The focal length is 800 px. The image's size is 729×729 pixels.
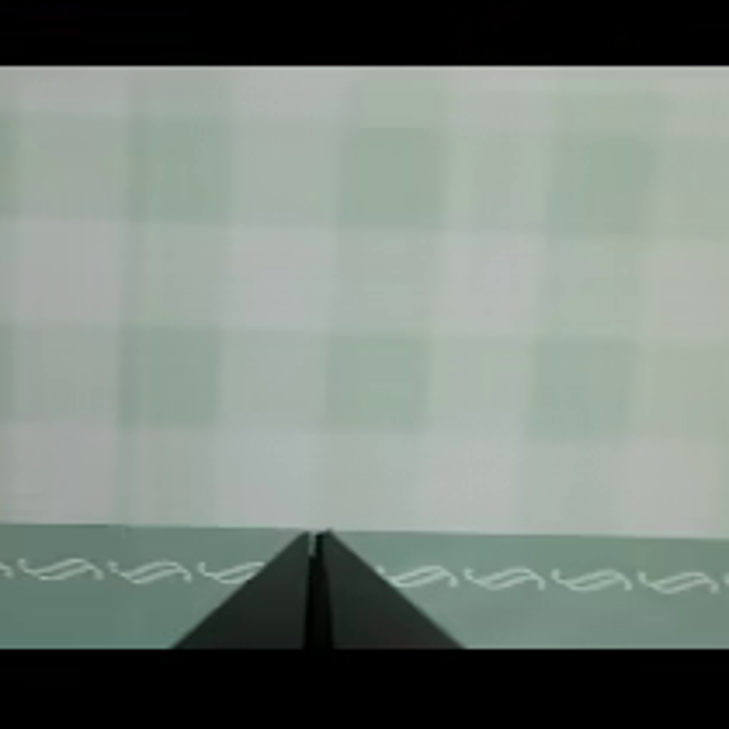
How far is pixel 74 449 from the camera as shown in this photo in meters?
0.31

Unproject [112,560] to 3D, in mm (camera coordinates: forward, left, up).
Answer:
(320, 104, -81)

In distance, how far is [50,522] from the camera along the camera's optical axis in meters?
0.32

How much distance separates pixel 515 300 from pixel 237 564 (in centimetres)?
15.6

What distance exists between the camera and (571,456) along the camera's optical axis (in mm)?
332

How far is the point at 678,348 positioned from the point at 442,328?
0.313ft

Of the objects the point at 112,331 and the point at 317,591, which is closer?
the point at 317,591

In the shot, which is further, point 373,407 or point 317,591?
point 373,407

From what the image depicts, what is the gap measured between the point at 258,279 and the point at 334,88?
78 mm

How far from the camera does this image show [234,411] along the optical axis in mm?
317

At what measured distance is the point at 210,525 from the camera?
0.32 meters

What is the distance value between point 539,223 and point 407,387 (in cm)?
8.1

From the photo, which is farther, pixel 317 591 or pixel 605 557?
pixel 605 557

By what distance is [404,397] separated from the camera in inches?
12.70

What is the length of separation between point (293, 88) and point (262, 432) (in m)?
0.13

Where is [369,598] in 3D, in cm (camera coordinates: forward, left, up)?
(15.0, -0.1, -4.5)

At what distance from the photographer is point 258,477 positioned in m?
0.32

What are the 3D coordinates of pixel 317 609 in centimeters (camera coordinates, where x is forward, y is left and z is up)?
(17.8, 1.1, -5.6)

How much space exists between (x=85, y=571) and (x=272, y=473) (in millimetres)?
88

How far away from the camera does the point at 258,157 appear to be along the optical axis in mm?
308

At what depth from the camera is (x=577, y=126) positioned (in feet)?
1.05
